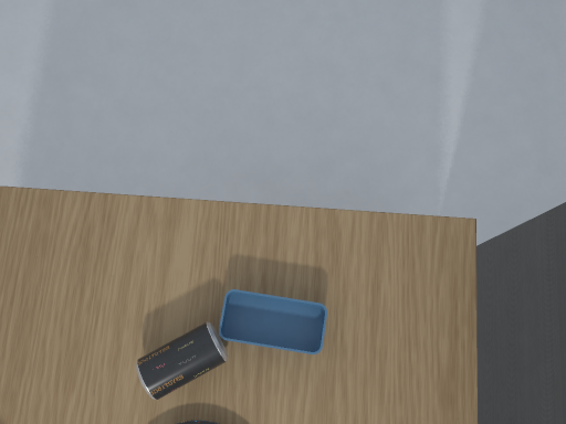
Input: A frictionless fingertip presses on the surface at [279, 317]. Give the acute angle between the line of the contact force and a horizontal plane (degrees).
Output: 90
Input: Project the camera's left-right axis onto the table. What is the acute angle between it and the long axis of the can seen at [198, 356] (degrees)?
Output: 28
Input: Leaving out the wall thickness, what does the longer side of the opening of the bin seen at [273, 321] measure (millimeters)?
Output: 149
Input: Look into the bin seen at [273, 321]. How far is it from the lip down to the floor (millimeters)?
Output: 39
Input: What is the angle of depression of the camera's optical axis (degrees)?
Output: 77
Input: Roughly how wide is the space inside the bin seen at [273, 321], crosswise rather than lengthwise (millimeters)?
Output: 69
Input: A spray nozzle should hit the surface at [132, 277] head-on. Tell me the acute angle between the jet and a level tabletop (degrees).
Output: 90
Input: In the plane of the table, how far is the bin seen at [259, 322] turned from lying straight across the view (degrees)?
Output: 9
